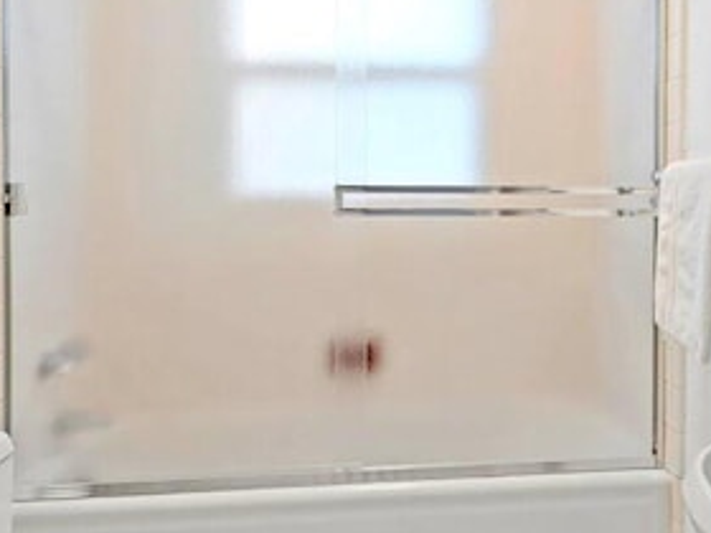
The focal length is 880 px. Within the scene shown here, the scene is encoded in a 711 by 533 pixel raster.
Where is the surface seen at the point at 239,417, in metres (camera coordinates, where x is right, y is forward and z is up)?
(-0.27, 2.24, -0.36)

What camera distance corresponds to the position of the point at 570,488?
2.23 m

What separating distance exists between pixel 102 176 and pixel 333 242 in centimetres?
56

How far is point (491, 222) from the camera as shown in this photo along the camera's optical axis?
7.22 feet

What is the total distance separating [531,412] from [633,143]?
741 millimetres

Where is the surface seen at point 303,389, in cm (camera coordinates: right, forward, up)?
(-12, 223, -30)

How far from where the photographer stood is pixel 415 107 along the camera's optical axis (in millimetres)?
2164

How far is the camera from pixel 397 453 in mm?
2256

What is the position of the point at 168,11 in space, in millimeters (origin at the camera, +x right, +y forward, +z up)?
(-439, 2133, 611)

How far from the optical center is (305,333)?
2.22m

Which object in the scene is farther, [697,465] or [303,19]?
[303,19]

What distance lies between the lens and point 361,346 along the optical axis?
222cm

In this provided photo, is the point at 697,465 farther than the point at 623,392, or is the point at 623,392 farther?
the point at 623,392

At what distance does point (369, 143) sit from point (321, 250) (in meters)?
0.29

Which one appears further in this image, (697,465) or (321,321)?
(321,321)

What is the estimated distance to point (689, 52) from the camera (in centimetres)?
205

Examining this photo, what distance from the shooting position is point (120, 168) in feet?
7.12

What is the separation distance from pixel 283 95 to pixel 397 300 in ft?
1.89

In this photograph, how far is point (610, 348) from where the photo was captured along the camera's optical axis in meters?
2.27

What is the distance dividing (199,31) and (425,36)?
1.78 ft

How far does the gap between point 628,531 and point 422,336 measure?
725 mm
